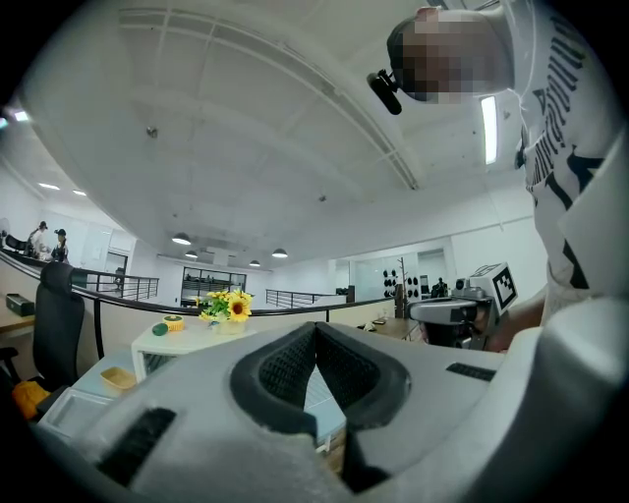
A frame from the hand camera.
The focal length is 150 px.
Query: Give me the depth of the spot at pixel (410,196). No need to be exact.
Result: I'd say 303 centimetres.
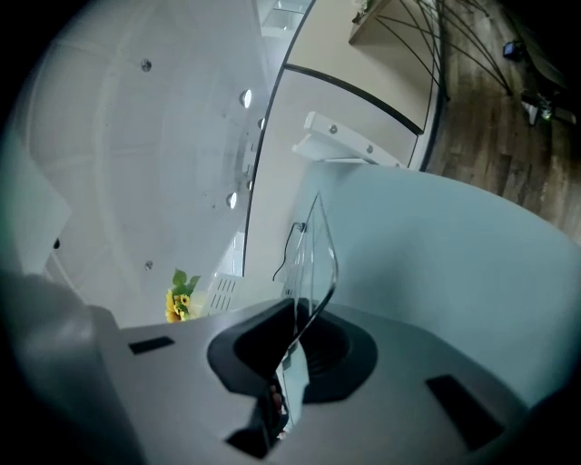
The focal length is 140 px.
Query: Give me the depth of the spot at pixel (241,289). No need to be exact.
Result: I'd say 41 centimetres.
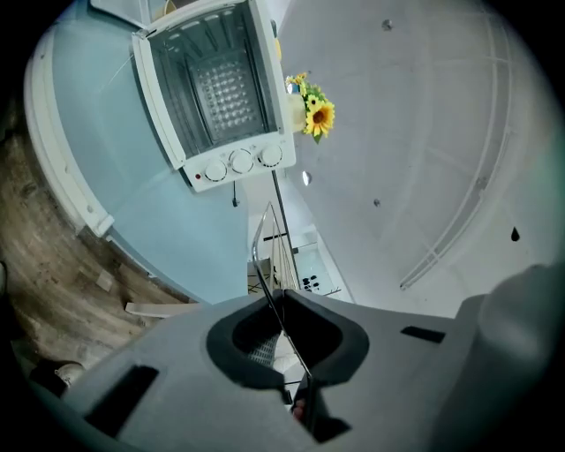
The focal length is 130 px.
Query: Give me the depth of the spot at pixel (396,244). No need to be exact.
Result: I'd say 261 centimetres.
